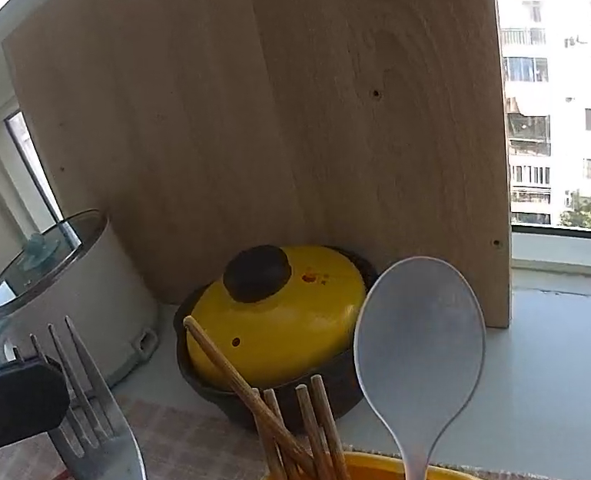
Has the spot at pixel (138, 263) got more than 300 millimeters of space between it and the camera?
Yes
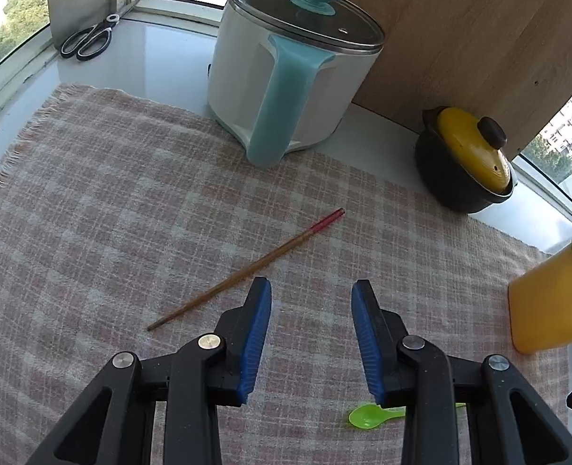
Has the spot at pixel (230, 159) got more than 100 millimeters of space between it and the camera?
Yes
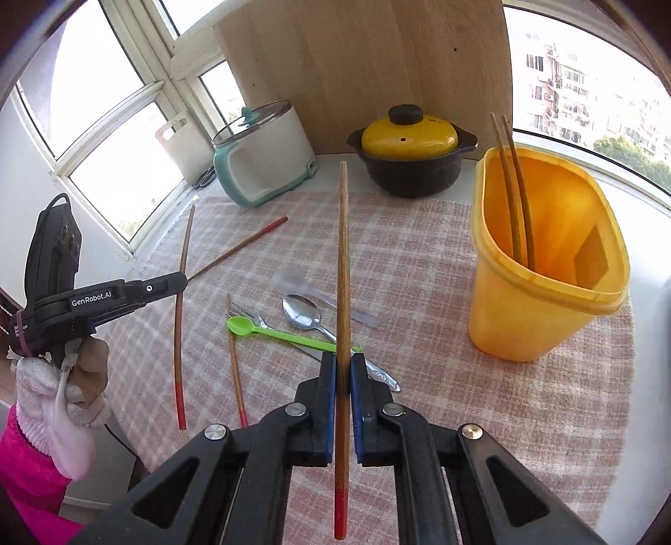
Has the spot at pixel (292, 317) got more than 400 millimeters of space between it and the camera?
No
